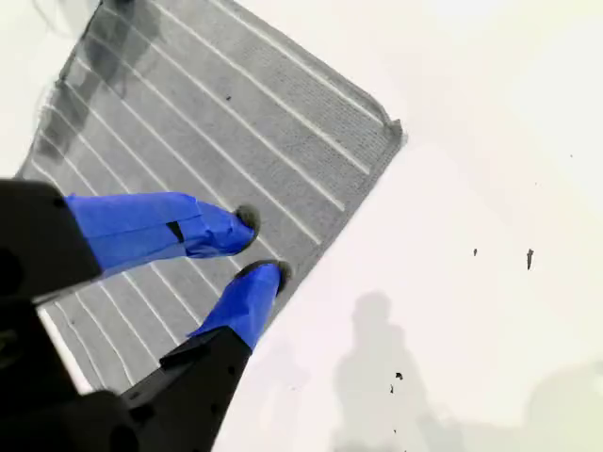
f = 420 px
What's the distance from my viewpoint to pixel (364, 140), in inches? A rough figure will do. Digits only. 10
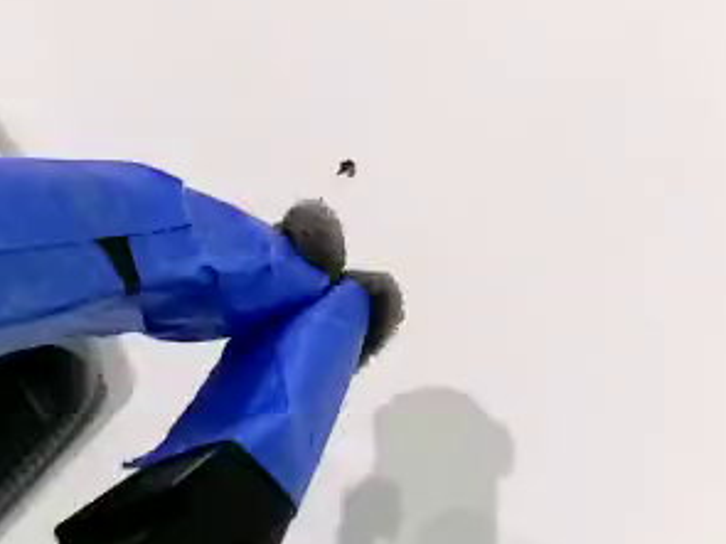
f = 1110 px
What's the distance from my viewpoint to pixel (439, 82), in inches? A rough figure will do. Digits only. 8
